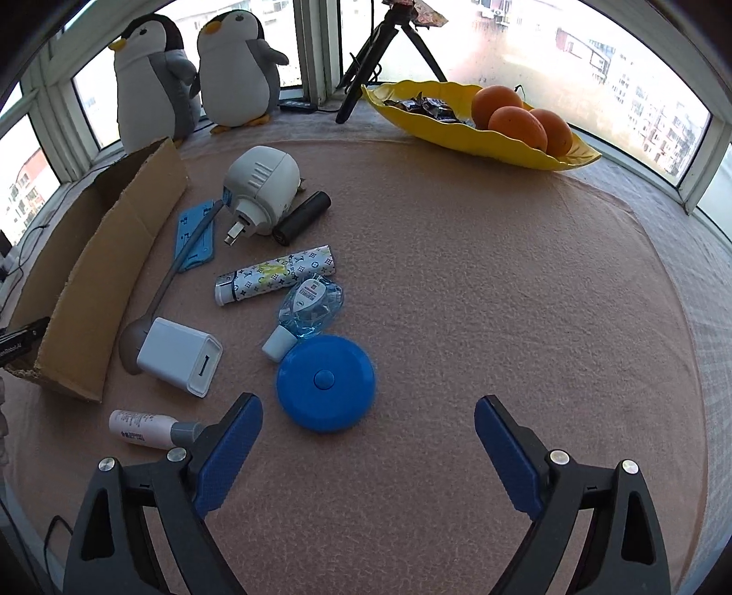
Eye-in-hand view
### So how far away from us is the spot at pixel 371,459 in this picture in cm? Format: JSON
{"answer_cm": 12.9}

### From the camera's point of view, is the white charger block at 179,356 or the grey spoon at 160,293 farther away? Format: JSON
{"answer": "grey spoon"}

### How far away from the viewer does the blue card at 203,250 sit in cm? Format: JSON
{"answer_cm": 19.3}

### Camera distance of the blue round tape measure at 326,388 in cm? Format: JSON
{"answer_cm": 13.3}

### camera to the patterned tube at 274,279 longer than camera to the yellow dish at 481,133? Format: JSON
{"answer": false}

